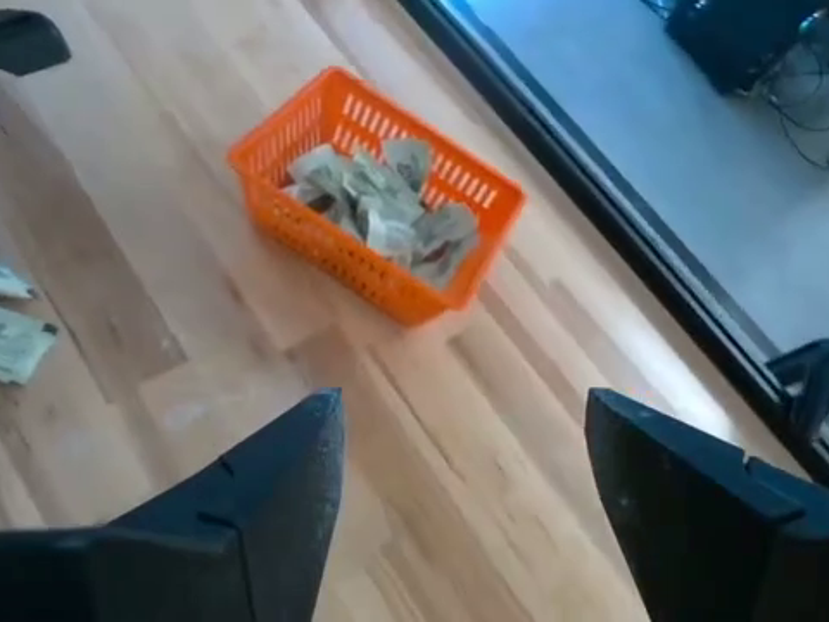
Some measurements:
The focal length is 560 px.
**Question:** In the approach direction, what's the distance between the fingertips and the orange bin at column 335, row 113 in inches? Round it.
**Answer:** roughly 12 in

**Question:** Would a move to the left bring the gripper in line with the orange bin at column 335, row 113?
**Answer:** yes

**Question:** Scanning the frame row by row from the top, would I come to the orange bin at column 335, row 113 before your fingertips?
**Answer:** yes

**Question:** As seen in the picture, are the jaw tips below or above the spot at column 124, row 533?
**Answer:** above

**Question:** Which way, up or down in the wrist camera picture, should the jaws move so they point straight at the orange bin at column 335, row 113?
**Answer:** up

